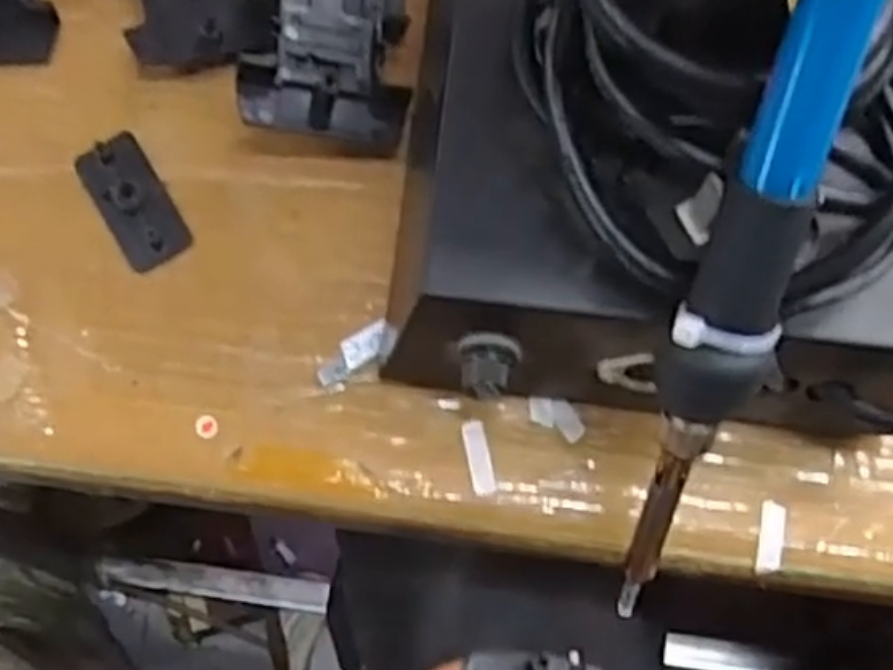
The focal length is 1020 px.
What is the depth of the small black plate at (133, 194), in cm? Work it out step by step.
Edges: (98, 142), (168, 263)
Actual span: about 4.0 cm
Apparent span = sqrt((168 - 98)^2 + (263 - 142)^2) = 140 px
Distance from the camera = focal length * actual span / apparent span = 1020 * 4.0 / 140 = 29.1 cm
